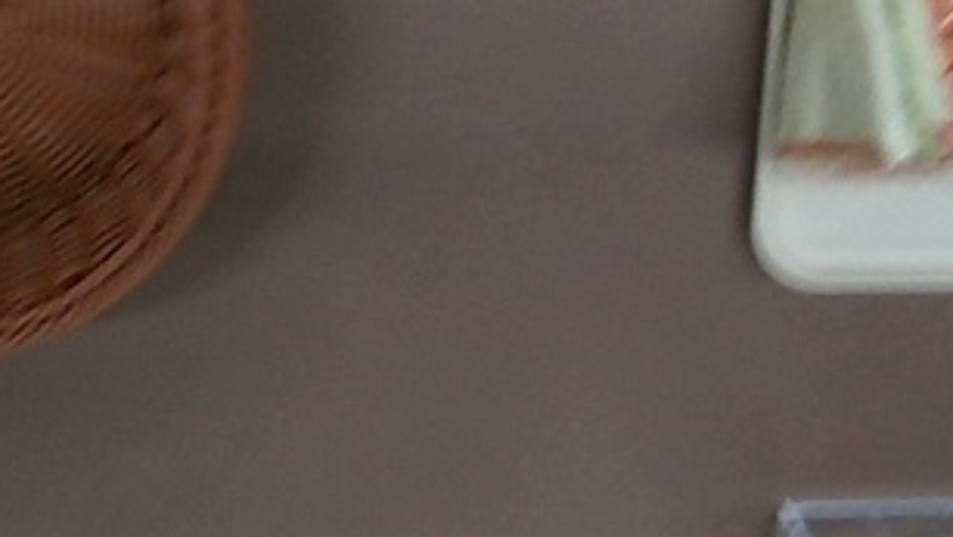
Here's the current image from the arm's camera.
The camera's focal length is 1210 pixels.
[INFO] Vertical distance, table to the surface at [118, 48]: 1.6 centimetres.
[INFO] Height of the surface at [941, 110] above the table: 9.5 centimetres.
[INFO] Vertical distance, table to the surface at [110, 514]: 0.0 centimetres.
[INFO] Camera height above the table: 50.7 centimetres.
